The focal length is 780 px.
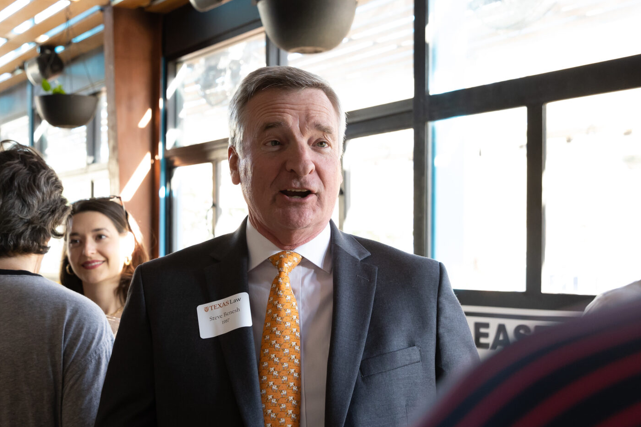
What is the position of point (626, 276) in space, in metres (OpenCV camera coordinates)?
(1.45, 0.30, 3.86)

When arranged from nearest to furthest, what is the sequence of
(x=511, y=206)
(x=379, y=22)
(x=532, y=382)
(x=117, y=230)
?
(x=532, y=382)
(x=117, y=230)
(x=511, y=206)
(x=379, y=22)

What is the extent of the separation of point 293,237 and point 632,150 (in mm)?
2457

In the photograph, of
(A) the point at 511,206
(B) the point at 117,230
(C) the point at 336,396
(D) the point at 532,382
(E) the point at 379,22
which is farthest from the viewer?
(E) the point at 379,22

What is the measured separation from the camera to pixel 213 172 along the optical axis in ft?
22.4

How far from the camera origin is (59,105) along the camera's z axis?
256 inches

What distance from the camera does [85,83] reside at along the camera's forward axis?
851cm

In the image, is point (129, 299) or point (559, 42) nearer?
point (129, 299)

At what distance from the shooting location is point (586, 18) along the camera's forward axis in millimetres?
4008

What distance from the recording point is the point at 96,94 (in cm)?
828

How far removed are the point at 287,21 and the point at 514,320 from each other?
1.98 meters

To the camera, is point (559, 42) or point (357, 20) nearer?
point (559, 42)

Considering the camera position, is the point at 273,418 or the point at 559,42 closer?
the point at 273,418

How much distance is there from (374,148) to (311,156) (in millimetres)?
3273

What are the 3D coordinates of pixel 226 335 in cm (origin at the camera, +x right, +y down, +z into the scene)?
(-22, 29, 181)

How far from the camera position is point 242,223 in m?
2.18

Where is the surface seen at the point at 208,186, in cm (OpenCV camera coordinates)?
(-101, -24, 692)

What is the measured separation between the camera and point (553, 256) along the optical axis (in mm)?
4115

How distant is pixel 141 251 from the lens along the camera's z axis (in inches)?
152

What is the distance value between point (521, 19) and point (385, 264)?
279cm

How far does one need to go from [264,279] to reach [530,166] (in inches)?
100

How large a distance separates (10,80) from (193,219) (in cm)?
436

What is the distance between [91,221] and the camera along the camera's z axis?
142 inches
